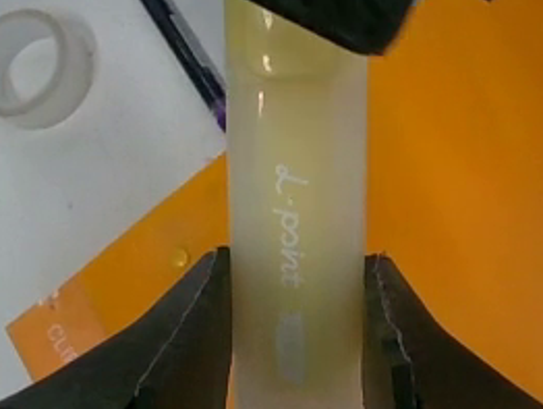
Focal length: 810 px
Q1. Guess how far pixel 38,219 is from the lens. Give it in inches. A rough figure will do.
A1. approximately 14 inches

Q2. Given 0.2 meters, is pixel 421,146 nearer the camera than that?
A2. no

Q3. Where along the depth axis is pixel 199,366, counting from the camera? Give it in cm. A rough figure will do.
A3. approximately 10 centimeters

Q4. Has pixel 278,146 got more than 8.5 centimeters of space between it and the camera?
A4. yes

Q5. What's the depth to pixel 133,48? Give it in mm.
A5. approximately 357 millimeters

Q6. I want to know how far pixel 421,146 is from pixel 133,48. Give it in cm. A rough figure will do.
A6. approximately 14 centimeters

